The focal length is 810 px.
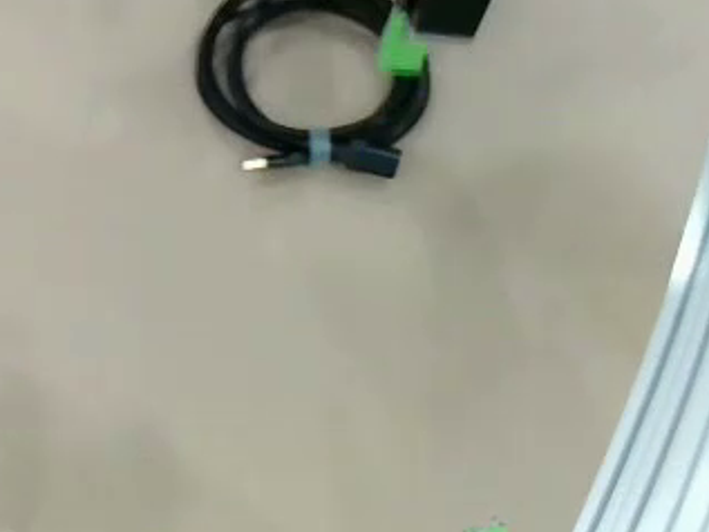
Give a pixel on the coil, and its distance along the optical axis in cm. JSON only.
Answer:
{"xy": [215, 63], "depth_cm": 48.9}

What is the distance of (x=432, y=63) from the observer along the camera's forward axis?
1.680 ft

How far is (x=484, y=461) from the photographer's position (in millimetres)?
423

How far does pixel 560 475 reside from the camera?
1.399 feet

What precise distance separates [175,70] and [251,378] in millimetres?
200

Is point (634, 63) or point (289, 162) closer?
point (289, 162)

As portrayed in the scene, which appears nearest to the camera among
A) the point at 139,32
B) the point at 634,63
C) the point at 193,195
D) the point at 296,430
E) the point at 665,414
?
the point at 296,430

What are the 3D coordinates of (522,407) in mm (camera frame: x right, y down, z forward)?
(94, 77, 437)

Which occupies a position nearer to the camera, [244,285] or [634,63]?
[244,285]

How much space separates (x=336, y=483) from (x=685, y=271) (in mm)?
393

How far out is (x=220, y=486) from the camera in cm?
39.9

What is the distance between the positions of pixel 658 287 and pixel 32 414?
14.66 inches

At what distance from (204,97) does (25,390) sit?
0.653 feet

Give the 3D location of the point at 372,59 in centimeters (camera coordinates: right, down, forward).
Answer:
(1.3, -13.2, 50.6)

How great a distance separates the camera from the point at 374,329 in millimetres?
441

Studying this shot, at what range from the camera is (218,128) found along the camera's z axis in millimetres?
474

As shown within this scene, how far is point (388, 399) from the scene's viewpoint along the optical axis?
16.87 inches

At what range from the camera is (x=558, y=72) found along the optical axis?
20.67 inches
